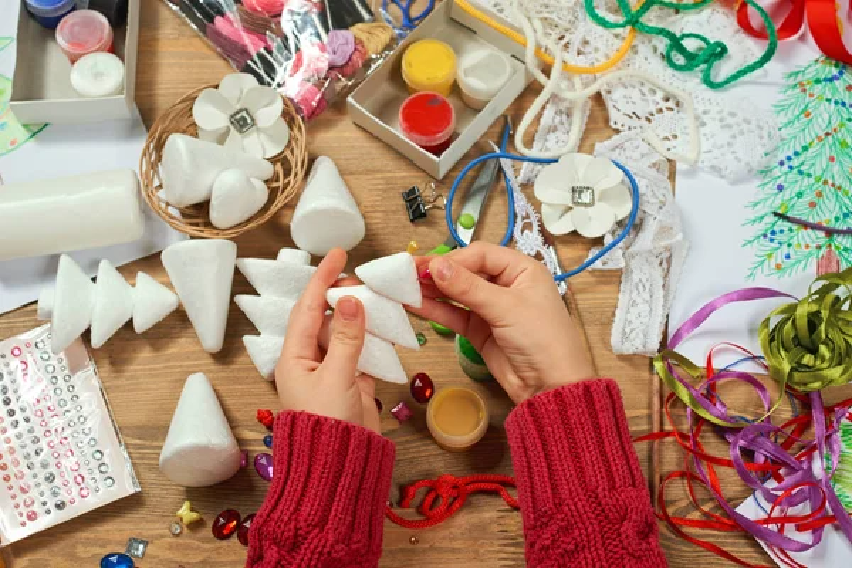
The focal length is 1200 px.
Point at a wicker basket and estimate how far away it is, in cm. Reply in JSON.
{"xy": [199, 212], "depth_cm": 73.4}
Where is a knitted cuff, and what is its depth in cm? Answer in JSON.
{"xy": [572, 443], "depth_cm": 63.7}
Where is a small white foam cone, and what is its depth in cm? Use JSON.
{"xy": [199, 439], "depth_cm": 67.3}
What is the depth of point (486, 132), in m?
0.767
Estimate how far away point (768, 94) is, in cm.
77.8
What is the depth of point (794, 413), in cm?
71.9
